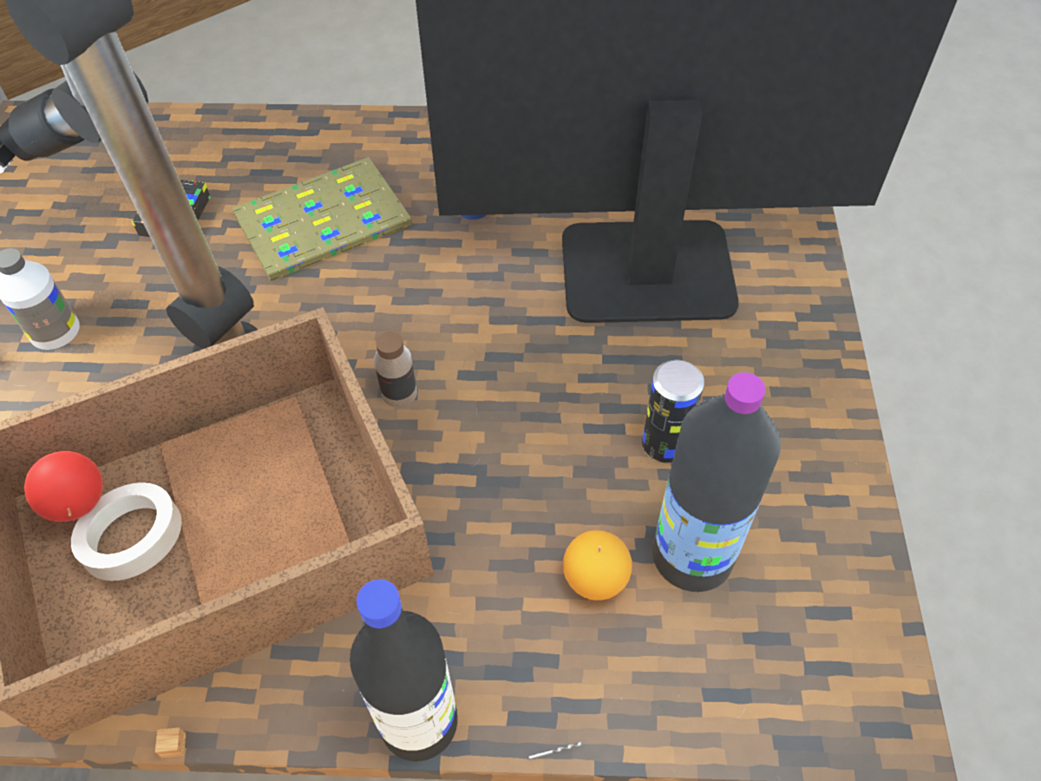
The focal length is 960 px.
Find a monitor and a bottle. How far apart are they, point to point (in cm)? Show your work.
Monitor: at (666, 125), depth ≈ 102.3 cm
Bottle: at (36, 301), depth ≈ 113.0 cm
Gap across the image ≈ 75.1 cm
Depth gap = 113.0 − 102.3 = 10.7 cm
Total distance = √(gap across the image² + depth gap²) = √(75.1² + 10.7²) = 75.9 cm
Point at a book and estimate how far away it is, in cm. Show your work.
Location: (321, 218)
Opposite edges: (250, 244), (391, 189)
Size in pixels = √((391 − 250)² + (244 − 189)²) = 151 px
Actual size ≈ 20.7 cm
Depth = focal length × actual size / size in pixels = 960 × 20.7 / 151 = 131.6 cm
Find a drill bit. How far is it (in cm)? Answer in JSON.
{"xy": [553, 751], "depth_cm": 90.9}
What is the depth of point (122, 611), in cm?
99.4
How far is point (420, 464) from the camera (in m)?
1.095
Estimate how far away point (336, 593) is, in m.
0.950
